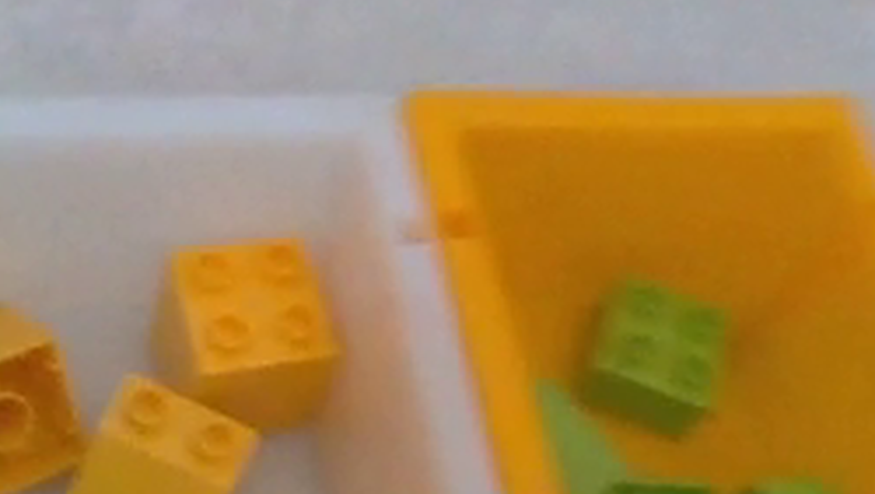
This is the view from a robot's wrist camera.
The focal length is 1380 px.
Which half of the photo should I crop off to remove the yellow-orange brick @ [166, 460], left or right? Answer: Left.
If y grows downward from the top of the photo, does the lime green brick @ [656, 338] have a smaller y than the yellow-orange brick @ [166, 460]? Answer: Yes.
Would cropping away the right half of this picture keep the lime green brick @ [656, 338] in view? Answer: No.
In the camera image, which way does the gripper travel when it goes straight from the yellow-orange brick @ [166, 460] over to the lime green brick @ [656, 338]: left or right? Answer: Right.
